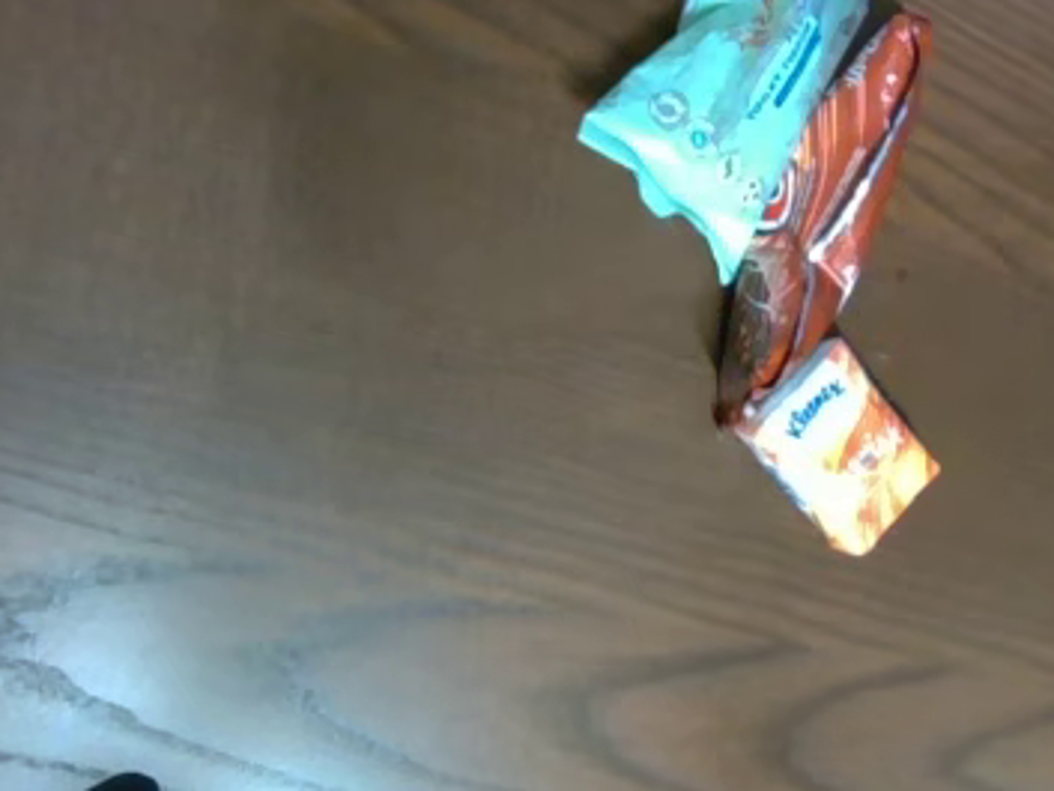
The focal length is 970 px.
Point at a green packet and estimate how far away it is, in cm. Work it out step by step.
Location: (697, 123)
Endpoints: (657, 51), (802, 128)
Size in pixels = sqrt((802 - 657)^2 + (128 - 51)^2) = 164 px
True size ≈ 5.8 cm
Depth = focal length * true size / size in pixels = 970 * 5.8 / 164 = 34.3 cm
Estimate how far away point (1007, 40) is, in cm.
41.4
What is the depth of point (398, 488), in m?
0.35
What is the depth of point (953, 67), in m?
0.41
